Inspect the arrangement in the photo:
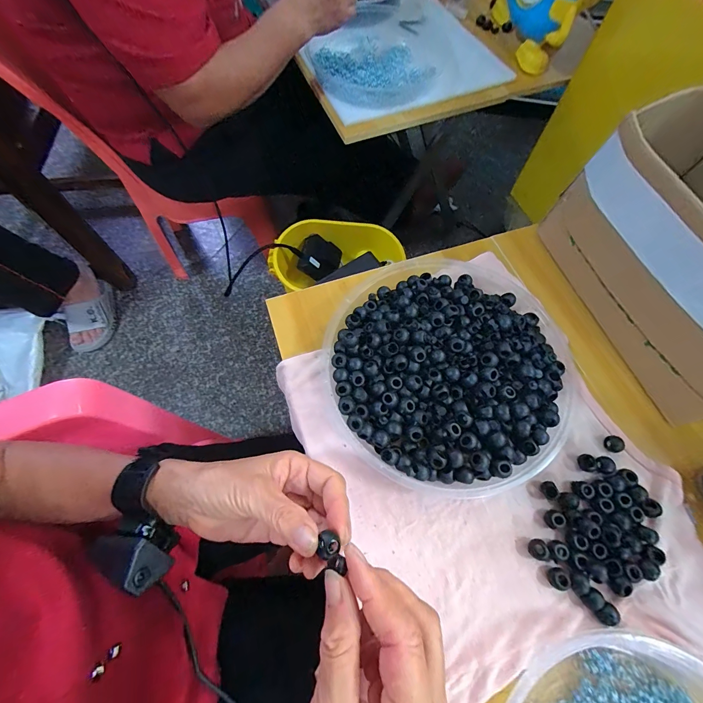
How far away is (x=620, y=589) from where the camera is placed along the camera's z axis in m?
0.258

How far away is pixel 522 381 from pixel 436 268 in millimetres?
149

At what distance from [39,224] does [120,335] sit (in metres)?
0.470

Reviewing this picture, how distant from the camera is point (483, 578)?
0.269 metres

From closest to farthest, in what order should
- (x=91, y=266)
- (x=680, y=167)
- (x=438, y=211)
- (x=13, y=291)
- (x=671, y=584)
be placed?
(x=671, y=584) < (x=680, y=167) < (x=13, y=291) < (x=91, y=266) < (x=438, y=211)

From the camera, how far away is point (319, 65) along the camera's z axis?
0.532m

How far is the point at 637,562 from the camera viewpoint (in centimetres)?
26.7

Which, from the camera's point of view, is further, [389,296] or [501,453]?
[389,296]

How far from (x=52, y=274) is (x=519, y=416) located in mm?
1028

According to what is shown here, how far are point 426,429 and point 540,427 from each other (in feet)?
0.324

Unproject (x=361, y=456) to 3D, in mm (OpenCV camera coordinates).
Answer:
(9, 100, 310)

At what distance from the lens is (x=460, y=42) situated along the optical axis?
59.4 centimetres

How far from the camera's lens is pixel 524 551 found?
279 mm

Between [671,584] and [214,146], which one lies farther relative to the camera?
[214,146]

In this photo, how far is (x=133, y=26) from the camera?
421 mm

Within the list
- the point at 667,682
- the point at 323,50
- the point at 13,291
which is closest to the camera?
the point at 667,682

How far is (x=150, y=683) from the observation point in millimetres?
279

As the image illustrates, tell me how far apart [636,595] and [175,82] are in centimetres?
75.8

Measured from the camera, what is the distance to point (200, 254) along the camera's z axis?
106.1cm

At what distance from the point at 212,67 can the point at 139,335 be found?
71.7cm

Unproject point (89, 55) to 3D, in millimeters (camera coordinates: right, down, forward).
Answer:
(-355, -401, 442)

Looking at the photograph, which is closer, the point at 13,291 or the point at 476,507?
the point at 476,507

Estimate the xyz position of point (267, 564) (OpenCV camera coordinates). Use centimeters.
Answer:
(-11.4, 28.8, 44.2)
